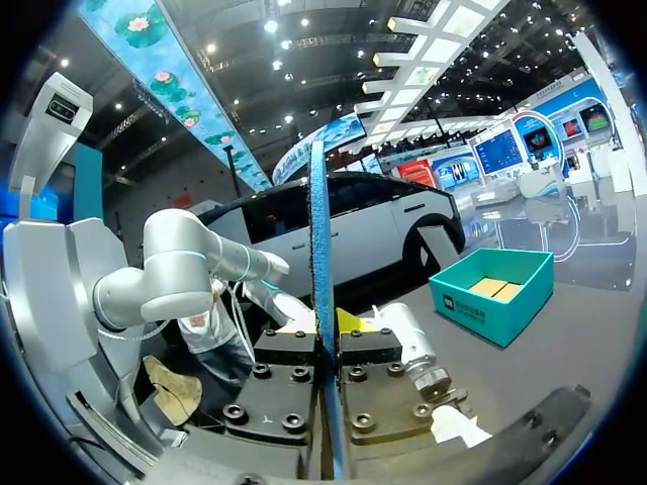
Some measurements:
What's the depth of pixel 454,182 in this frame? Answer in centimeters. 608
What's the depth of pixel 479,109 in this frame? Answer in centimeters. 634
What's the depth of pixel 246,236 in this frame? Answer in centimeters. 261
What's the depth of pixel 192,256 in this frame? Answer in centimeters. 31
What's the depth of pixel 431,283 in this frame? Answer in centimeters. 68
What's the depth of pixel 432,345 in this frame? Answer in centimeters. 52
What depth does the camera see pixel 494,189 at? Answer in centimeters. 518
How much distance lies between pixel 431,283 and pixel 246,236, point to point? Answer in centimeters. 239
